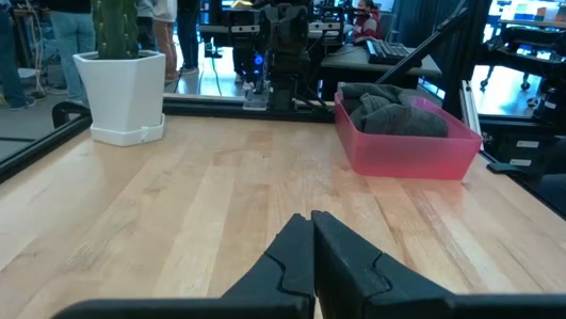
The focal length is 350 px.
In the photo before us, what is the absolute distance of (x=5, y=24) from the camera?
2.69 meters

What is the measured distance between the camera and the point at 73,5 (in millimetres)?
2381

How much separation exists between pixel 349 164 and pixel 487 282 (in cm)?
26.9

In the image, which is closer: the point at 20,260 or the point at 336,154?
the point at 20,260

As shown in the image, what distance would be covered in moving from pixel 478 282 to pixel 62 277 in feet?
1.27

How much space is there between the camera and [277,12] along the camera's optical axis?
54.2 centimetres

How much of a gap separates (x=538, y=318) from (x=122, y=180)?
1.650 feet

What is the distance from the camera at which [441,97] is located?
0.84 m

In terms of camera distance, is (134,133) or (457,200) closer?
(457,200)

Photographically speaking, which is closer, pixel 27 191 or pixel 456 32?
pixel 27 191

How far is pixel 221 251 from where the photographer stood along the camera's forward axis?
35.0 centimetres

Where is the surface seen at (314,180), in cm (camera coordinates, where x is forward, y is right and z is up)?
(50.4, 4.6, -3.1)

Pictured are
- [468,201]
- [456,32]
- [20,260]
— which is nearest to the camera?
[20,260]

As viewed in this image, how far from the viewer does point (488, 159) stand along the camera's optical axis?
2.003 feet

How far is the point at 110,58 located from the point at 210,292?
43.2cm

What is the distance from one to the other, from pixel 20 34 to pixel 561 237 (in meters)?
4.18

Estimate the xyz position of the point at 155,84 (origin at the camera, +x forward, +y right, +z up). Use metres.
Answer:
(0.580, -0.217, 0.127)

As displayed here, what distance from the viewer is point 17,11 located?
3129 millimetres

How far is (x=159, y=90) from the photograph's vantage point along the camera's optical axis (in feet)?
1.95

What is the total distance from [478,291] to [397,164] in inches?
9.02

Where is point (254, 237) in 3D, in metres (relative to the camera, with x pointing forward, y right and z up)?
(0.376, -0.032, -0.085)

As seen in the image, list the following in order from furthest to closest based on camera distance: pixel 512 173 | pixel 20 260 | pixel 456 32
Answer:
pixel 456 32 → pixel 512 173 → pixel 20 260

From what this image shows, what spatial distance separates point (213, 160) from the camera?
0.55 meters
